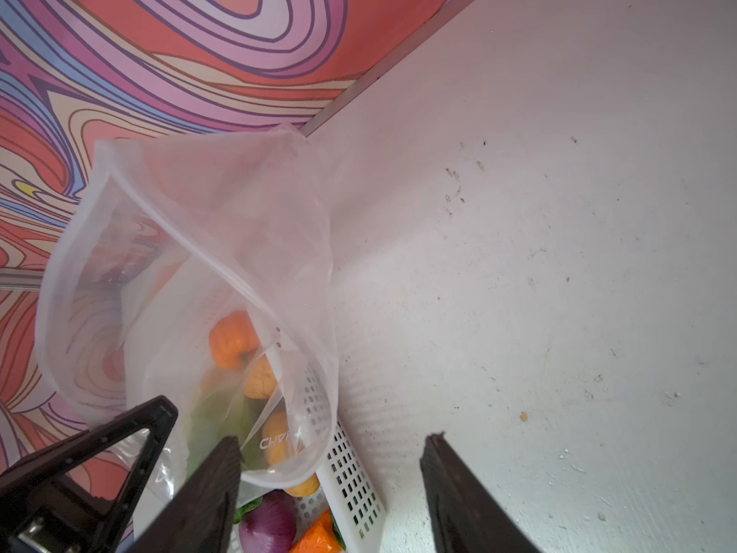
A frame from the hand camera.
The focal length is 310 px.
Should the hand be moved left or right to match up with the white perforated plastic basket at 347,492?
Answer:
Easy: right.
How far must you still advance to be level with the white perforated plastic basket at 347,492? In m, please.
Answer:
About 0.108 meters along the axis.
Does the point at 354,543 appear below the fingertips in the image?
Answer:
Yes.
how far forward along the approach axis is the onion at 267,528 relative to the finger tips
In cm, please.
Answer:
The onion at 267,528 is 13.3 centimeters ahead.
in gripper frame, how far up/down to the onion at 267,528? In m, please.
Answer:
Go 0.315 meters down.
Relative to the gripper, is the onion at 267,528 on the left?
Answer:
yes
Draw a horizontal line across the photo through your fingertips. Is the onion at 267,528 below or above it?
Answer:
The onion at 267,528 appears below the fingertips in the photo.
